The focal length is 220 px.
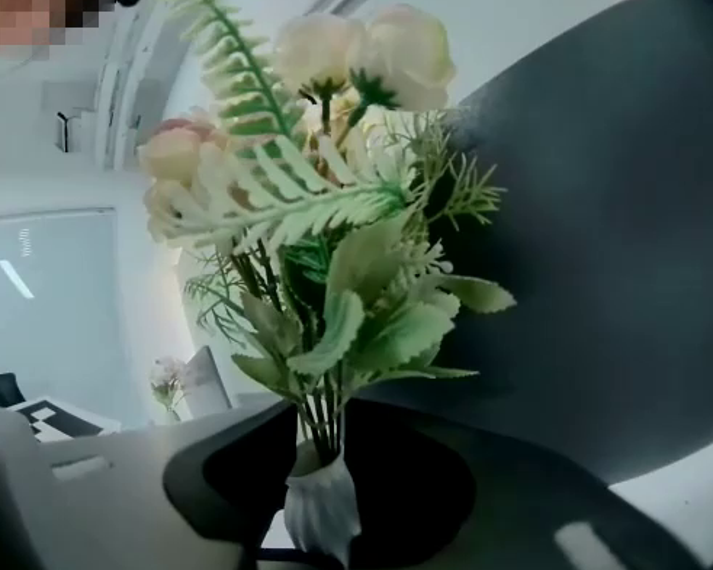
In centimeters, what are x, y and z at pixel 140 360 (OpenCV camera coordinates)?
(-124.0, 43.3, 86.8)

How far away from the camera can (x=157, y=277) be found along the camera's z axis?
1.114 meters

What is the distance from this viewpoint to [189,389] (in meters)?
0.496

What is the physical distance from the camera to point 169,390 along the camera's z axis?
1.453 feet

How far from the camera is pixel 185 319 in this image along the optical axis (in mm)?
1148

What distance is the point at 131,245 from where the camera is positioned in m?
1.040

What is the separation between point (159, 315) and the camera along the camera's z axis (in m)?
1.042

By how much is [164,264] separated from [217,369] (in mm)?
1316

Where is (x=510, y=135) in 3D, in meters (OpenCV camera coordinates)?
(0.082, -0.078, 0.092)

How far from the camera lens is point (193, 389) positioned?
50.3 centimetres

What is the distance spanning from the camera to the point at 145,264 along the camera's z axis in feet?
3.548

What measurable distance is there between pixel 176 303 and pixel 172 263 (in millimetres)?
283
